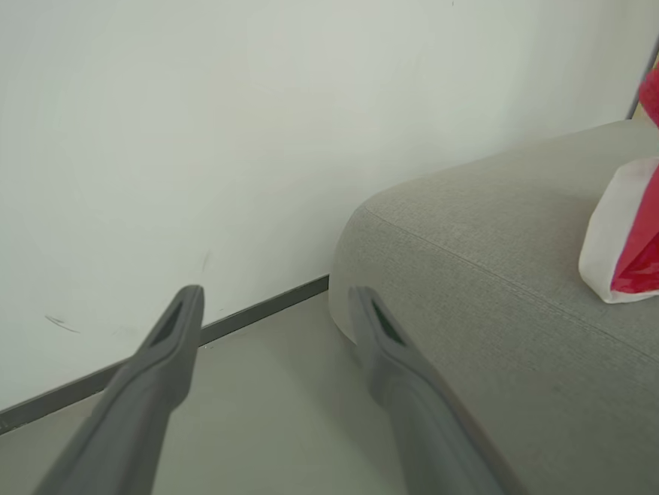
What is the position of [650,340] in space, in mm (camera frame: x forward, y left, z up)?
(348, -290, -84)

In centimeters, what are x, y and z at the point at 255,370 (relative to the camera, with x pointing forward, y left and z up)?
(74.3, 15.5, -26.0)

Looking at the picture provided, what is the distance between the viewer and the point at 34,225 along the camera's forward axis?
496 mm

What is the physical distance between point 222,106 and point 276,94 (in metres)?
0.11

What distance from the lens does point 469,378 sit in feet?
1.52

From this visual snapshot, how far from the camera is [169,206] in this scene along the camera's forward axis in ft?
2.04

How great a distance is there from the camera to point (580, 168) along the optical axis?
25.23 inches

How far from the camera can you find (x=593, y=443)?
0.36 m

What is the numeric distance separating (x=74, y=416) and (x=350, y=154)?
77.2 centimetres

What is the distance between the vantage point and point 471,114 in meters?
1.04

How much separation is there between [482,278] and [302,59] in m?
0.49

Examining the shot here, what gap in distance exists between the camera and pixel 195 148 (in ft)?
2.00

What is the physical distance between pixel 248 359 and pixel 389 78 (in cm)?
67.1

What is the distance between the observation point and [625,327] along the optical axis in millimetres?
361

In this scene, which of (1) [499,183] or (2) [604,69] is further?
(2) [604,69]

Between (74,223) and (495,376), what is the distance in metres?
0.63

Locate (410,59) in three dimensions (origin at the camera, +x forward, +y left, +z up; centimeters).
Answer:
(82.3, -17.1, 40.0)

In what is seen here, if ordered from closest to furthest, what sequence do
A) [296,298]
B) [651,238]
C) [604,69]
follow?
[651,238] → [296,298] → [604,69]

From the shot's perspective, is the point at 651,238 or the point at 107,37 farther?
the point at 107,37

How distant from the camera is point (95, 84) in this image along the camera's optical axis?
485mm

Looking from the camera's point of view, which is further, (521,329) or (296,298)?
(296,298)

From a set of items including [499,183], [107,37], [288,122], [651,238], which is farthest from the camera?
[288,122]

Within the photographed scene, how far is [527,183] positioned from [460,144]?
0.52m
